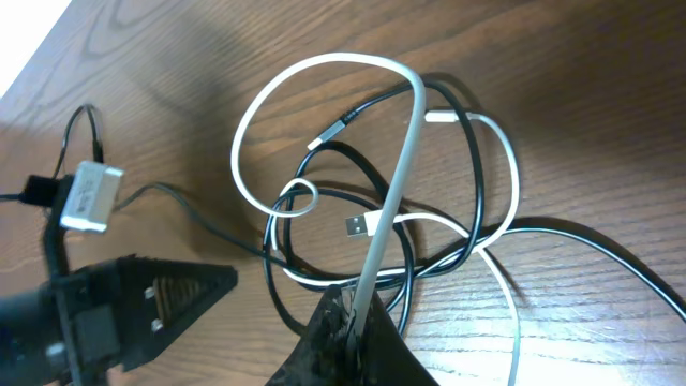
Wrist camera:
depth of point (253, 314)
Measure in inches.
About 11.6 inches.
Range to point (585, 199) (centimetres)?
About 16.9 centimetres.
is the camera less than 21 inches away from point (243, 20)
Yes.
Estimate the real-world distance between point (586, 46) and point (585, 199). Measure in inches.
About 3.0 inches.
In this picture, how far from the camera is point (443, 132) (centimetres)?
About 20.8 centimetres.
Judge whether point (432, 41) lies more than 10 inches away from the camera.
No.
